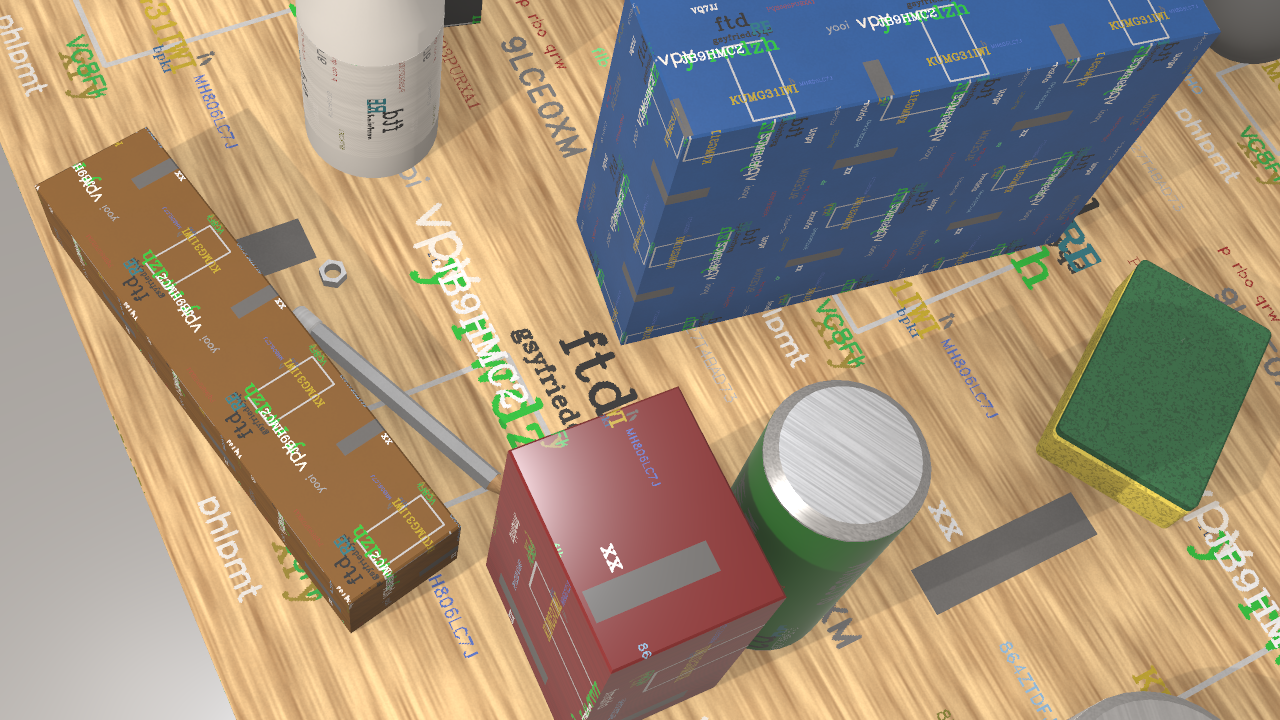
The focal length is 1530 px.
Along the camera's viewing axis, the nut at (332, 266) is 613 mm out.
Along the camera's viewing axis, the box at (251, 378) is 550 mm out.
Measured from the camera, the pencil at (400, 402) is 586 mm away.
The camera is separated from the sponge at (1155, 395) by 615 mm.
Of the surface at (1035, 640) and the surface at (735, 645), the one nearer the lens is the surface at (735, 645).
The camera is separated from the surface at (41, 561) by 1194 mm.
The surface at (29, 243) has a depth from the camera of 1308 mm.
Along the camera's viewing axis, the surface at (958, 281) is 658 mm out.
